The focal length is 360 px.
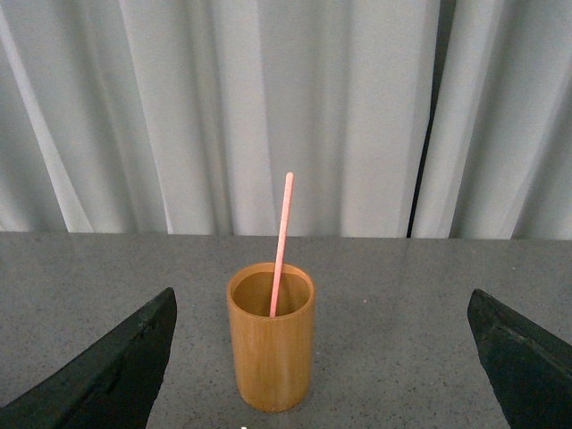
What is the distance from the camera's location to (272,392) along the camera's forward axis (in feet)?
1.114

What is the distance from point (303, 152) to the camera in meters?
0.582

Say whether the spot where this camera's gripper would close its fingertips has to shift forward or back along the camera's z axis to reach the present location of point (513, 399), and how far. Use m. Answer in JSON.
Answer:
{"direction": "back", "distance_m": 0.018}

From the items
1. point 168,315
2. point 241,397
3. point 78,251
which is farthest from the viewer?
point 78,251

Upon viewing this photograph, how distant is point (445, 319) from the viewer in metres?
0.466

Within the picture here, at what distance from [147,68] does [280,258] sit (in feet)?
1.143

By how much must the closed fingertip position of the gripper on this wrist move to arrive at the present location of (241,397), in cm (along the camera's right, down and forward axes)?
(-5.5, 16.5, 27.1)

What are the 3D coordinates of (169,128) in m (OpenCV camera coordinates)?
(-0.182, -0.141, 0.550)

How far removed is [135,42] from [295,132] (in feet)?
0.836

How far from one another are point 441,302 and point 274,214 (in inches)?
11.84

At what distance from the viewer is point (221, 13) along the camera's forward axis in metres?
0.476

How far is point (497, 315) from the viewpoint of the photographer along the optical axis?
0.087m

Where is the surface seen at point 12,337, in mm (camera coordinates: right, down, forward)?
(-351, 152, 452)

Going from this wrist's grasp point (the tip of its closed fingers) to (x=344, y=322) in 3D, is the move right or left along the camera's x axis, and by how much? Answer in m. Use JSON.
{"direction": "right", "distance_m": 0.068}

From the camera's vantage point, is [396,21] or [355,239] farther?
[355,239]

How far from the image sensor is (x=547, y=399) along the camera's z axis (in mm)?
73

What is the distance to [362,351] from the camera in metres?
0.423

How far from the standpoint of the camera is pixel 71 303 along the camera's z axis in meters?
0.506

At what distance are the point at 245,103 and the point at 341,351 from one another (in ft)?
1.205

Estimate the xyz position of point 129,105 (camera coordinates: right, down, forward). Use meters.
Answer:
(-0.263, -0.190, 0.590)

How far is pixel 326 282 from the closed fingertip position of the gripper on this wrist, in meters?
0.448

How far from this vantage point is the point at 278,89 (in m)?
0.513

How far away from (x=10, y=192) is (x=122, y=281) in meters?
0.326

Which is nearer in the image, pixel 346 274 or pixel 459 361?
pixel 459 361

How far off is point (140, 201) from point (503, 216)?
67.0cm

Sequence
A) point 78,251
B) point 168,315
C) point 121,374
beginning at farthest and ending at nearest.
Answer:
1. point 78,251
2. point 168,315
3. point 121,374

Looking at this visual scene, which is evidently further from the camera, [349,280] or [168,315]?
[349,280]
